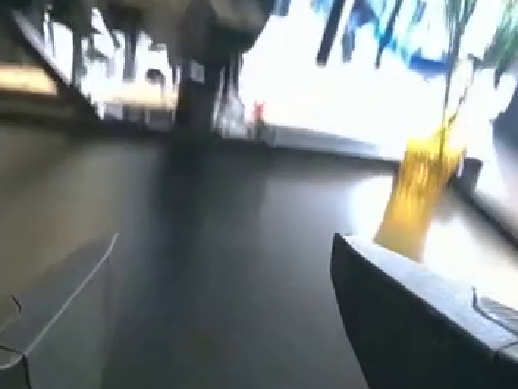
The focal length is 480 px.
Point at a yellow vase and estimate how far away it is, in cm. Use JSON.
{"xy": [427, 166], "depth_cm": 62.5}
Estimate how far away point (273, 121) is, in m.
0.693
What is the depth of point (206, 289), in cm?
40.1
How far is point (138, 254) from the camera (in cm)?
42.4
